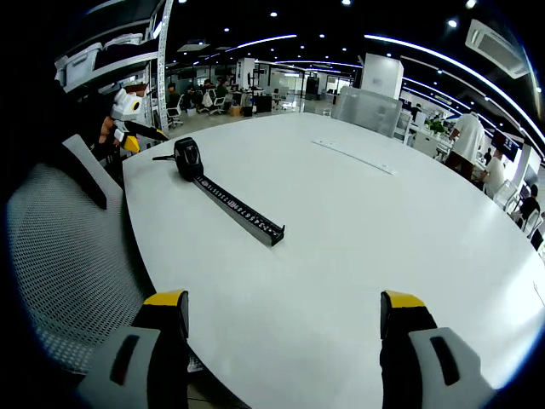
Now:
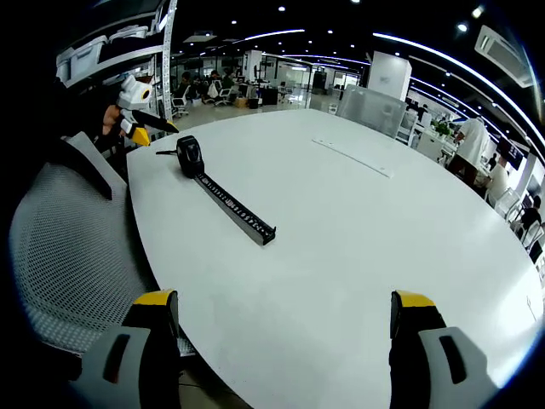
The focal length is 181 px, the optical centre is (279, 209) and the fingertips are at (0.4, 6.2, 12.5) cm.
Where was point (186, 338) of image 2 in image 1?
[191, 350]
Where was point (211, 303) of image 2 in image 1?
[217, 307]
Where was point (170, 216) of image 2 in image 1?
[169, 221]
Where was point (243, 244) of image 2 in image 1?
[249, 246]
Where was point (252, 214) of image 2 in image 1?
[257, 214]
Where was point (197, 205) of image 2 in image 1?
[197, 208]
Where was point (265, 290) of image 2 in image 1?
[273, 291]
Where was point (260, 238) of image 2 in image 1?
[268, 238]
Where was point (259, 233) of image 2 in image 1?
[266, 233]
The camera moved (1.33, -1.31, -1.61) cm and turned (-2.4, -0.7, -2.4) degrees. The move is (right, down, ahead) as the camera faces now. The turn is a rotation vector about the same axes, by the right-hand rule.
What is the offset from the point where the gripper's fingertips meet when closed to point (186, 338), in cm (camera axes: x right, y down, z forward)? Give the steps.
Match in image 1: (191, 350)
Lens distortion: too large to triangulate
Estimated depth ≈ 14.8 cm
Right of the camera ≈ -10.8 cm
Down from the camera ≈ 14.9 cm
From the fingertips = (right, down, depth) − fingertips = (-10.8, 14.9, 14.8) − (0.4, 6.2, 12.5) = (-11.2, 8.7, 2.3) cm
Between the fingers? no
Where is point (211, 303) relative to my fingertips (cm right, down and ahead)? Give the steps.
Match in image 1: (217, 307)
Lens distortion: too large to triangulate
Estimated depth ≈ 18.6 cm
Right of the camera ≈ -8.2 cm
Down from the camera ≈ 11.4 cm
From the fingertips = (right, down, depth) − fingertips = (-8.2, 11.4, 18.6) − (0.4, 6.2, 12.5) = (-8.6, 5.2, 6.1) cm
Between the fingers? no
